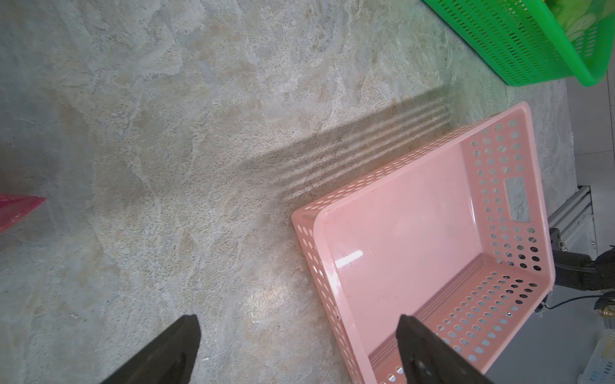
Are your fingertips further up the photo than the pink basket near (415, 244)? No.
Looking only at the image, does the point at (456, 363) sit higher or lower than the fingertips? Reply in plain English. The point at (456, 363) is lower in the image.
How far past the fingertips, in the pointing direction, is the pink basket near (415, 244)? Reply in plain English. Looking down the gripper's axis, the fingertips are behind the pink basket near (415, 244) by 185 millimetres.
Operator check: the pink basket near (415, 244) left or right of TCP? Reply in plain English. With respect to the fingers, the pink basket near (415, 244) is located on the right.
